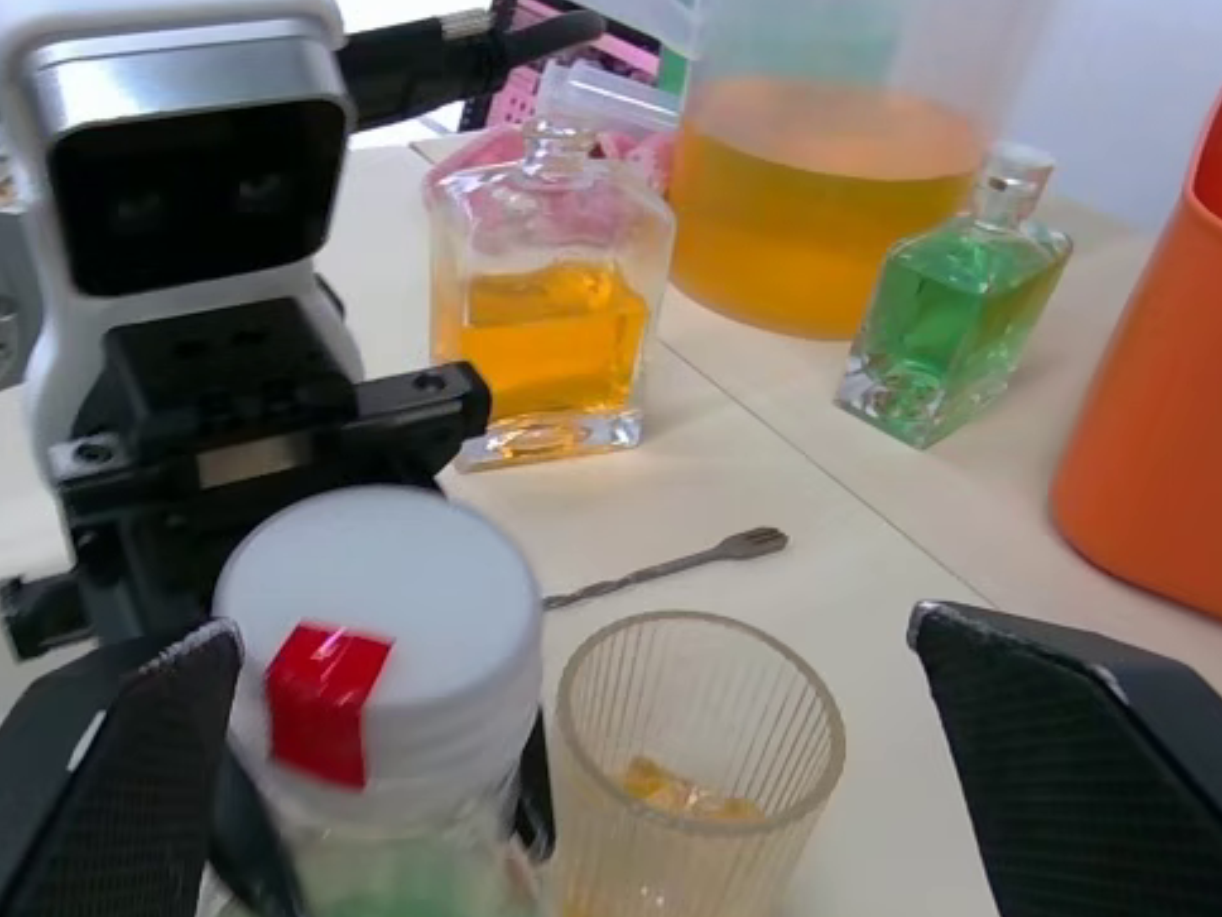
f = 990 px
The width of the square bottle at (549, 314) is 10 centimeters.
End to end, the square bottle at (549, 314) spans about 14 centimeters.
From where the picture was taken, the long spoon at (670, 567) is about 40 centimeters away.
